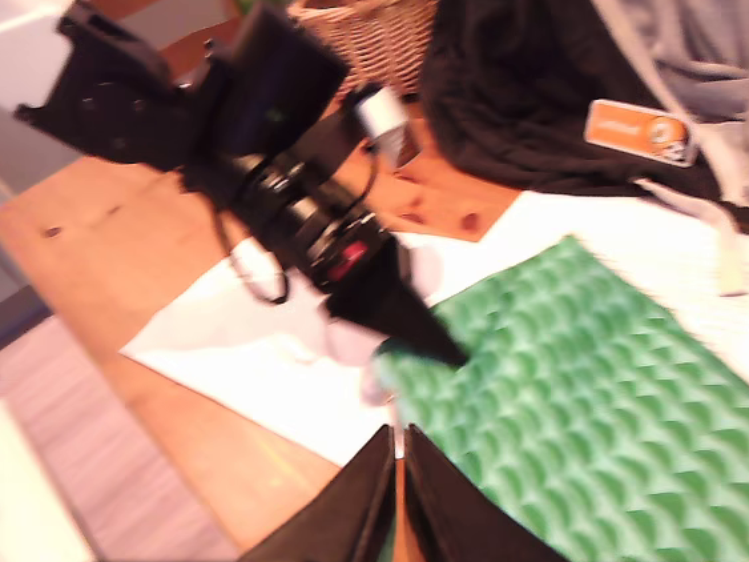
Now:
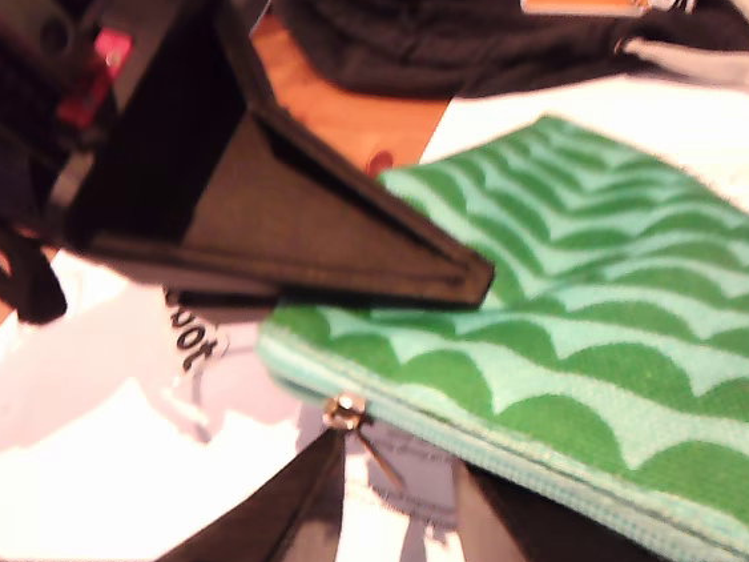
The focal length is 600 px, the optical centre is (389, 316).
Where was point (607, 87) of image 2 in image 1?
[622, 203]
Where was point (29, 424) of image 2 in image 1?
[222, 336]
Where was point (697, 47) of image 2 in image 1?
[680, 189]
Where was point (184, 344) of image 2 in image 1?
hidden
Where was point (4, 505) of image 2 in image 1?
[204, 377]
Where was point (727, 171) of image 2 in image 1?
[675, 267]
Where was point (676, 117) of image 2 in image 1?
[658, 230]
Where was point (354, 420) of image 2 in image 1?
moved
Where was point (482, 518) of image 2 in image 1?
on the gripper
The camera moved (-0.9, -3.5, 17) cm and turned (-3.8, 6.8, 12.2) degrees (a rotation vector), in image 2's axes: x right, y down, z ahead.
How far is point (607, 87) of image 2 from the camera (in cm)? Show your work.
Same point in image 1: (622, 203)
Lens distortion: small
Without the rotation = (622, 203) rotated by (3.8, -6.8, -12.2) degrees = (515, 128)
Parallax in x = 515 - 607 = -92 px
Pixels from centre = 515 - 389 = 126 px
Depth = (focal length * move right - pixels from centre * move ahead) / parallax = (600 * (-0.9) - 126 * 17) / (-92) = (-540 - 2142) / (-92) = -2682 / (-92) = 29.2 cm
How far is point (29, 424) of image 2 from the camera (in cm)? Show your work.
Same point in image 1: (222, 336)
Lens distortion: small
Without the rotation = (222, 336) rotated by (3.8, -6.8, -12.2) degrees = (147, 340)
Parallax in x = 147 - 29 = 118 px
Pixels from centre = 147 - 389 = -242 px
Depth = (focal length * move right - pixels from centre * move ahead) / parallax = (600 * (-0.9) - (-242) * 17) / 118 = (-540 - (-4114)) / 118 = 3574 / 118 = 30.3 cm
